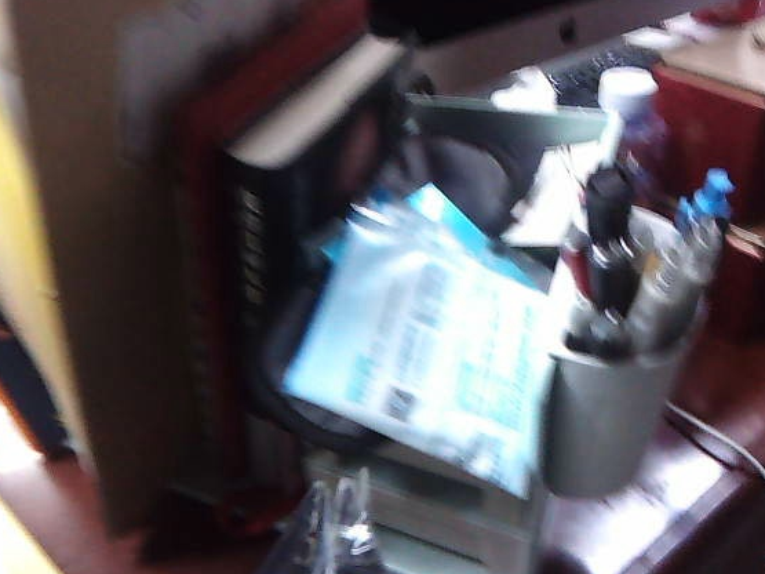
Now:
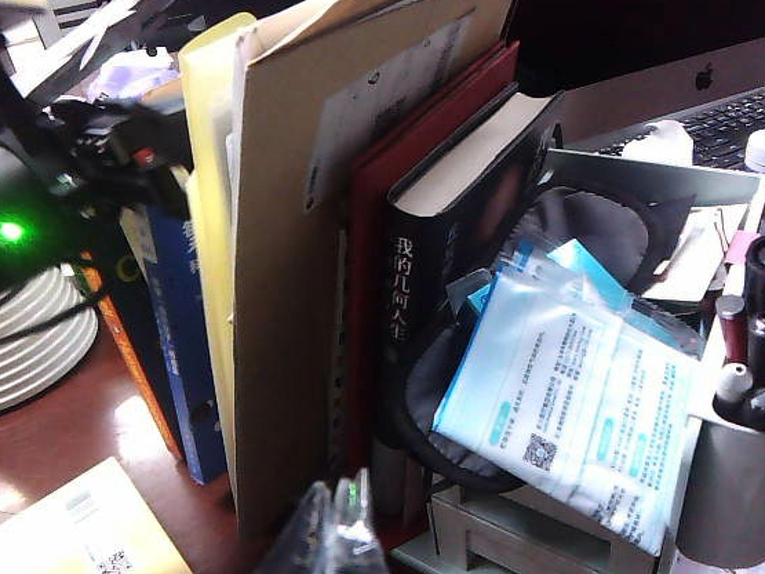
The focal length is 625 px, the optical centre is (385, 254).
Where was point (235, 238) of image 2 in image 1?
[29, 197]
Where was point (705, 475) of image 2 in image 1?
[561, 411]
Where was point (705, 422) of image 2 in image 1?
[557, 359]
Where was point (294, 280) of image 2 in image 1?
[123, 246]
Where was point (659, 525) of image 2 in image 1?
[520, 465]
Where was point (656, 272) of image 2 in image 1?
[514, 216]
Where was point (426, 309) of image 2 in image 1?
[281, 268]
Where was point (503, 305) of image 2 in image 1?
[359, 258]
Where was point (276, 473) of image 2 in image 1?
[137, 459]
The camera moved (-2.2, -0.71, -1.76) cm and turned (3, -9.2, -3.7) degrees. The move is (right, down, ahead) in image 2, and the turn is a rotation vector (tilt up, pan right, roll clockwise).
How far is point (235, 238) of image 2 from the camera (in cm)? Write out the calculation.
Same point in image 1: (29, 197)
Lens distortion: small
Without the rotation = (29, 197) rotated by (-3, 9.2, 3.7) degrees = (156, 215)
Shift in x = 156 - 235 = -79 px
Pixels from centre = 156 - 385 = -229 px
Depth = (focal length · move right - pixels from centre · move ahead) / shift = (625 · (-2.2) - (-229) · (-1.76)) / (-79) = (-1375 - 403.04) / (-79) = -1778.04 / (-79) = 22.5 cm
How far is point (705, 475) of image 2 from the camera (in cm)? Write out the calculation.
Same point in image 1: (561, 411)
Lens distortion: small
Without the rotation = (561, 411) rotated by (-3, 9.2, 3.7) degrees = (666, 472)
Shift in x = 666 - 705 = -39 px
Pixels from centre = 666 - 385 = 281 px
Depth = (focal length · move right - pixels from centre · move ahead) / shift = (625 · (-2.2) - 281 · (-1.76)) / (-39) = (-1375 - (-494.56)) / (-39) = -880.44 / (-39) = 22.6 cm
